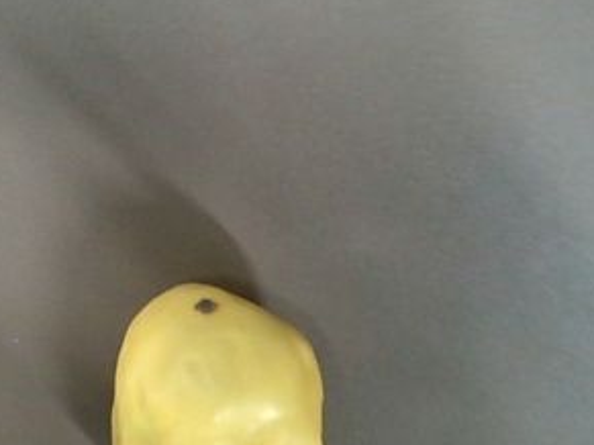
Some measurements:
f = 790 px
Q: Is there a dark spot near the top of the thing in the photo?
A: Yes, there is.
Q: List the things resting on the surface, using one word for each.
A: lump
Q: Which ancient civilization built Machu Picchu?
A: The Inca
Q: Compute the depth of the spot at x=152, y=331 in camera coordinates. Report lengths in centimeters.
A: I'd estimate 16.6 cm.
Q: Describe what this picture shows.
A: A smooth, shiny yellow object with a small dark mark sits on a plain grey surface, partly cut off by the bottom edge.
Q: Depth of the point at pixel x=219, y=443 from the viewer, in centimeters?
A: Looks like 15.9 cm.
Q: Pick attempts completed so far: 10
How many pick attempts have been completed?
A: 10 pick attempts have been completed.
